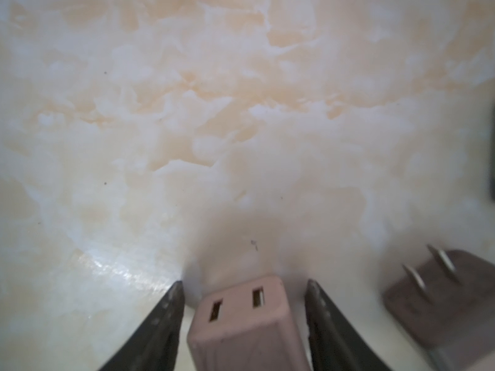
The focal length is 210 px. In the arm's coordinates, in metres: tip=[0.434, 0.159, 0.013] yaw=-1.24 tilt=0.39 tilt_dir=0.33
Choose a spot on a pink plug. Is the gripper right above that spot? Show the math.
Pink plug: at (243, 324)
Spot straight below the gripper: (247, 300)
Offset right in the picture ≈ -0.001 m
Offset up in the picture ≈ 0.009 m (as if seen from straight overhead; perspective puts the point's pixel below the landing spot)
Picture right, in the arm's axes = (cos(yaw), sin(yaw)) = (cos(-1.24), sin(-1.24)) = (0.325, -0.946)
Picture up, in the arm's axes = (-sin(yaw), cos(yaw)) = (0.946, 0.325)
Move = offset right × picture right + offset up × picture up = -0.001 × (0.325, -0.946) + 0.009 × (0.946, 0.325) = (0.008, 0.004) m
Target = tip + move = (0.434, 0.159) + (0.008, 0.004) = (0.442, 0.163) m
Distance to move = √(0.008² + 0.004²) = 0.009 m
Lined up (within 0.02 m)? 0.009 < 0.02, so yes
